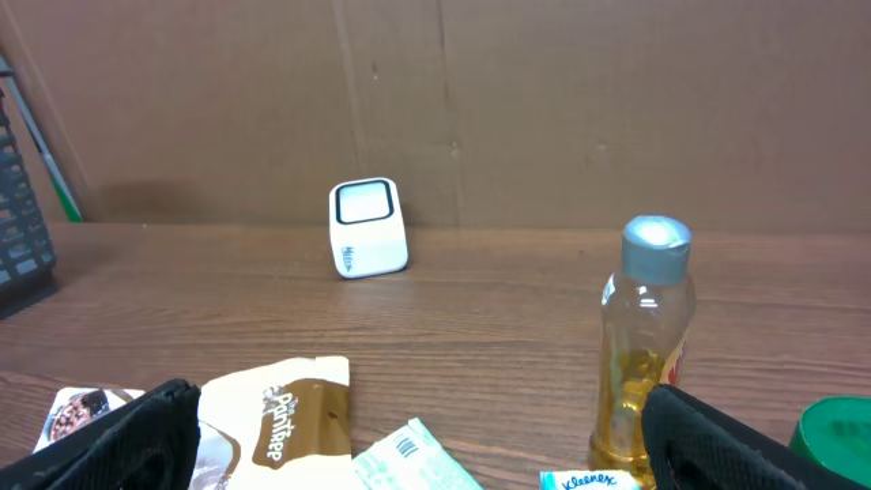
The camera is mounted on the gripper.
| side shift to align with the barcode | Left 2 cm. |
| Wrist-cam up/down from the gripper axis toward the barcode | Down. |
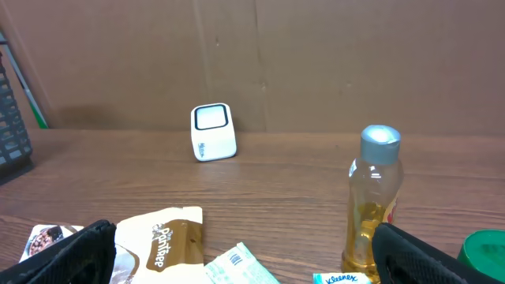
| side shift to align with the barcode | Left 2 cm. |
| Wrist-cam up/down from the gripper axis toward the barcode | Down. |
